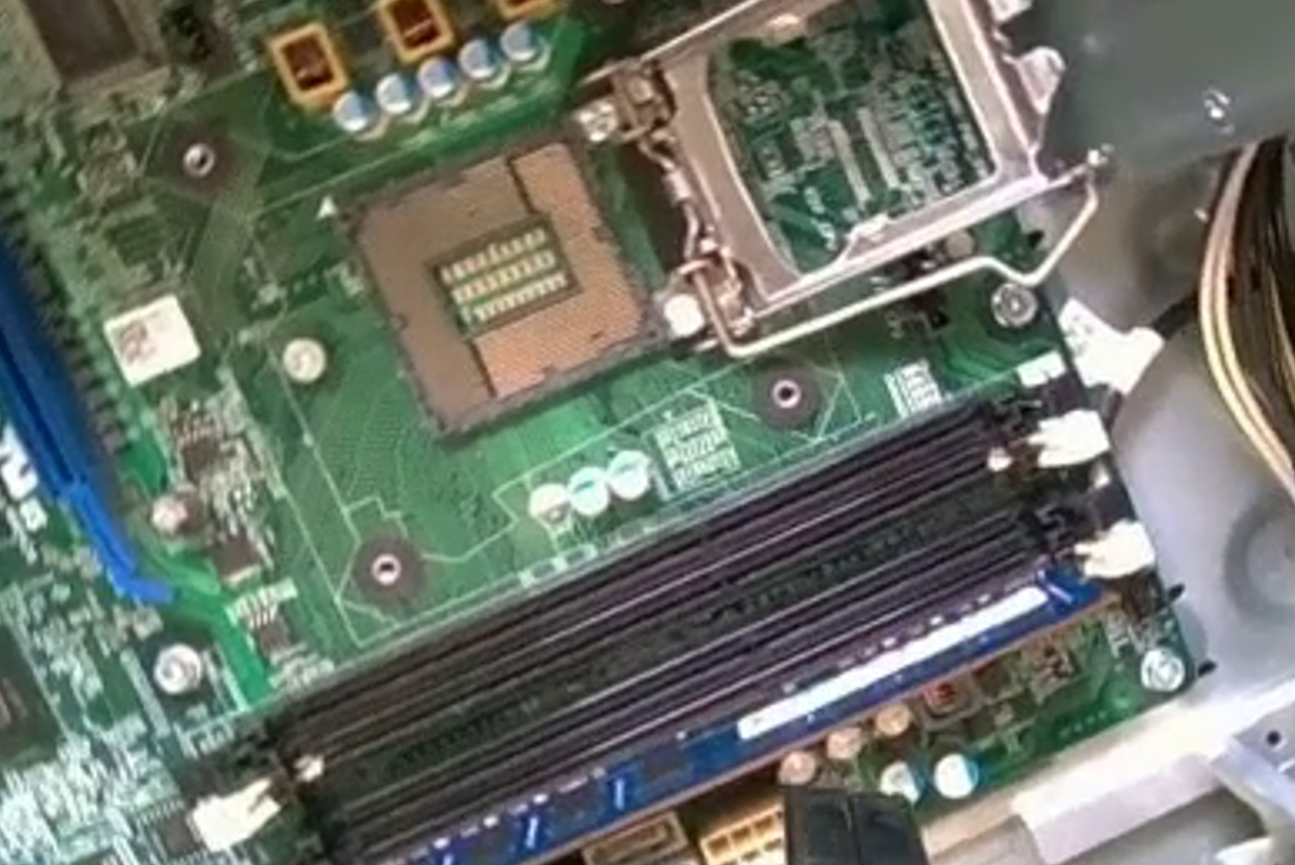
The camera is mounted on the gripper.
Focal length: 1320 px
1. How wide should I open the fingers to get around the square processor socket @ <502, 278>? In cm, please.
It measures about 4 cm.
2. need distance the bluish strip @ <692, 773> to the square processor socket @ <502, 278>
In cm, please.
9 cm or so.
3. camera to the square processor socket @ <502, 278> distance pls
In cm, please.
About 22 cm from the camera.
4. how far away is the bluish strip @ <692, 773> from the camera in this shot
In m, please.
0.21 m, roughly.
